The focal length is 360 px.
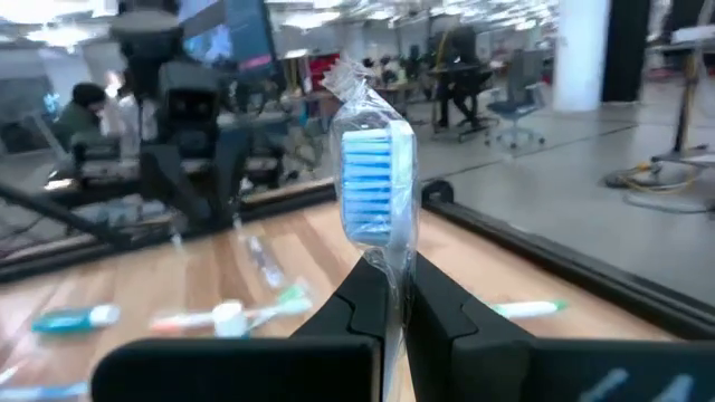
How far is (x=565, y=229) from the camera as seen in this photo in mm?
2317

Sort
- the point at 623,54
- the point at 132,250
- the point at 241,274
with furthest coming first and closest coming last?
the point at 623,54 > the point at 132,250 > the point at 241,274

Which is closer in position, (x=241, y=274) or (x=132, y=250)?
(x=241, y=274)

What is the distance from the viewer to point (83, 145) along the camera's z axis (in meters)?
0.300

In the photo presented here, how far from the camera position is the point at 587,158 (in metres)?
3.604

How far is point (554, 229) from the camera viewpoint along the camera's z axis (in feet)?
7.669

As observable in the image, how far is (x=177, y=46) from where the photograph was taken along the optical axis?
0.358 m

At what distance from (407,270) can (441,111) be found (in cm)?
539.7

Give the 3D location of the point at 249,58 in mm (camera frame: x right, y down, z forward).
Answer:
(-297, -395, 994)

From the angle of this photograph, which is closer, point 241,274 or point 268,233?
point 241,274

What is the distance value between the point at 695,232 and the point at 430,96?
3.704 metres

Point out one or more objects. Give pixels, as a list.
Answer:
- wrapped blue brush (377,212)

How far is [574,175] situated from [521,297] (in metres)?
3.328

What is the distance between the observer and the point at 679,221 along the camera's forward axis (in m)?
2.213

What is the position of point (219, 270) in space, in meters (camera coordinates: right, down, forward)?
(-0.200, 0.099, 0.524)

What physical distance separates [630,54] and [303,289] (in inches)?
256.07

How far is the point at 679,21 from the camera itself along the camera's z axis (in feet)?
8.560

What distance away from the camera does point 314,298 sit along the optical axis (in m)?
0.430
